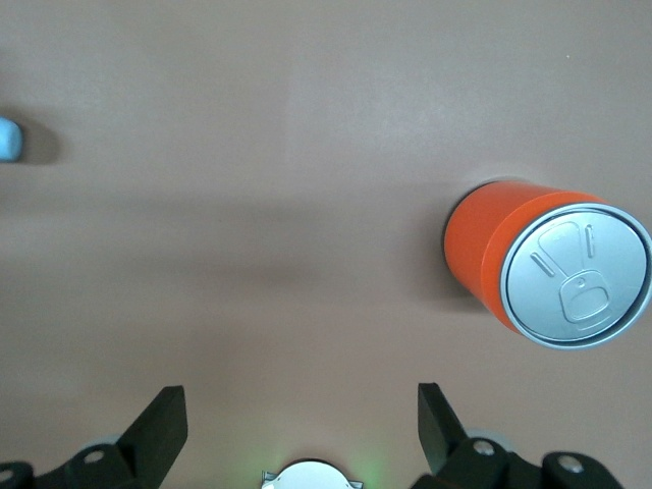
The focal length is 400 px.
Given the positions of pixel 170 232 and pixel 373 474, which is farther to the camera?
pixel 373 474

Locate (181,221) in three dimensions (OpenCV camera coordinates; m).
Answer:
(-0.233, -0.039, 0.625)

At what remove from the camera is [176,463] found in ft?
2.411

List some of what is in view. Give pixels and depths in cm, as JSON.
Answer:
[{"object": "cup", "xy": [9, 138], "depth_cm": 55.7}]

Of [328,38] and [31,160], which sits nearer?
[328,38]

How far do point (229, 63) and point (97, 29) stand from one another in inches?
7.71

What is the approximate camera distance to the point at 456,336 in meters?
0.658

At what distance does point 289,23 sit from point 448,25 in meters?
0.223

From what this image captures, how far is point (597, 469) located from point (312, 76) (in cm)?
56.9

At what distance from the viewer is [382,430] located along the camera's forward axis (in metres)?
0.704

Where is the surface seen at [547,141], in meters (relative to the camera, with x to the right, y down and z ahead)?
(0.325, -0.156, 0.580)

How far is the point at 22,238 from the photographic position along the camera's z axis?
0.639 metres

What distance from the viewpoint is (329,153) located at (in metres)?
0.594

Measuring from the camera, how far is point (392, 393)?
2.253 feet

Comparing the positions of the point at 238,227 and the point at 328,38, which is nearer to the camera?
the point at 328,38

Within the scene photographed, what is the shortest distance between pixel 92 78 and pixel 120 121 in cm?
7.1

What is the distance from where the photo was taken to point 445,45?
0.554m

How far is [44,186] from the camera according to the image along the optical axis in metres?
0.618
